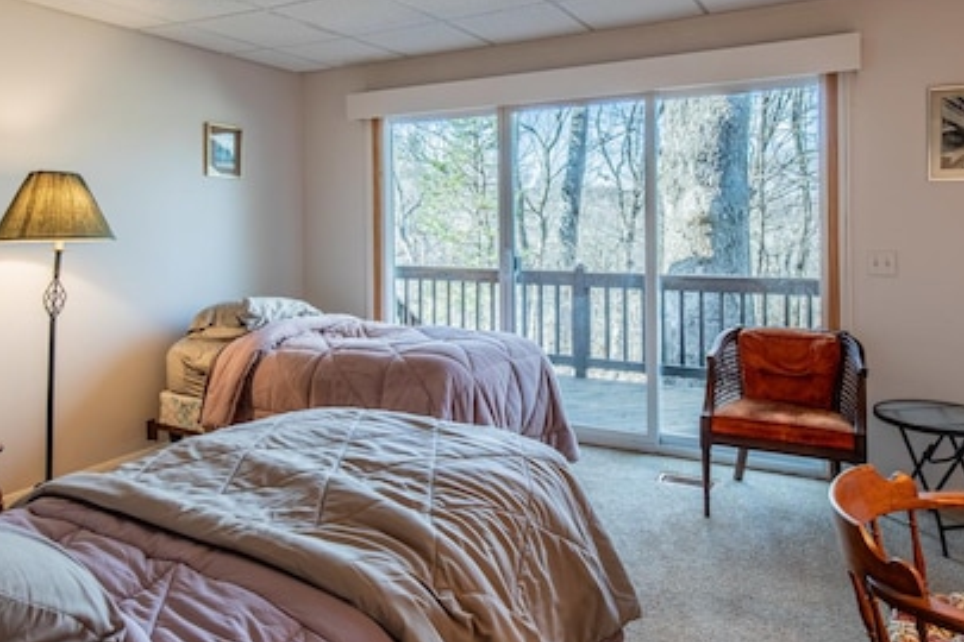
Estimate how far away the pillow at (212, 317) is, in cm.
396.9
